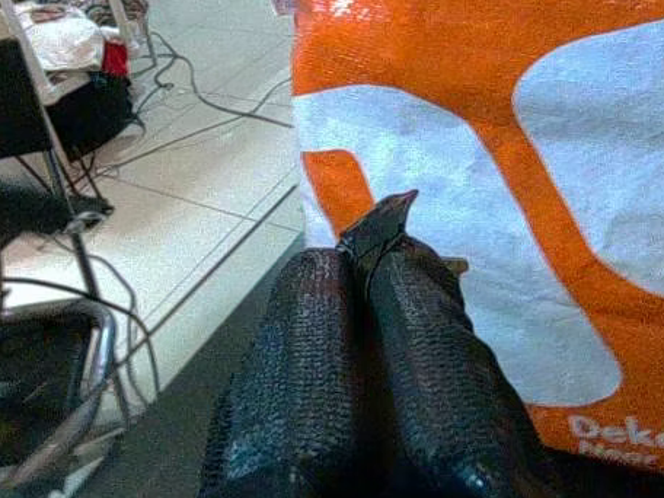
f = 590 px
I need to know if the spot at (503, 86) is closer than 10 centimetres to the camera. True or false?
False.
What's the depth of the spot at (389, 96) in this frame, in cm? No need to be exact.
26 centimetres.
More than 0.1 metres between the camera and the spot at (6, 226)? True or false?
True.
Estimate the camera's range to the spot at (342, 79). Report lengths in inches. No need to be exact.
11 inches.
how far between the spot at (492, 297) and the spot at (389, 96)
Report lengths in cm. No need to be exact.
10 centimetres.
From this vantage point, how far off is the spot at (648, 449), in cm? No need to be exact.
30 centimetres.
